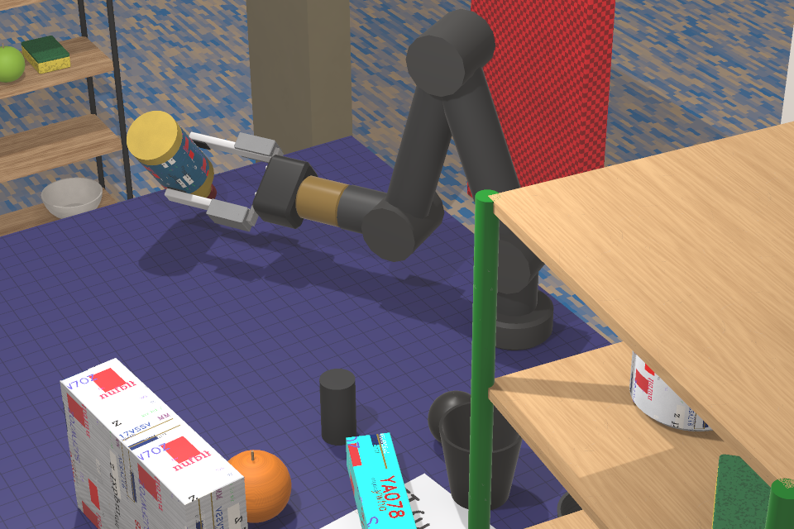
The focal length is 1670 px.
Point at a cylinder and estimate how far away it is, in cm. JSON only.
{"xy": [337, 406], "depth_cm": 164.9}
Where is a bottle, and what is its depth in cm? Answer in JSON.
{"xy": [170, 154], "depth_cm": 188.8}
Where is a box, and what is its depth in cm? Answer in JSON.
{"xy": [143, 459], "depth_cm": 142.0}
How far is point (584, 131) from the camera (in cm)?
293.5
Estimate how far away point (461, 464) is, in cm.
155.5
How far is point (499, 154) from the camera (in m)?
1.728
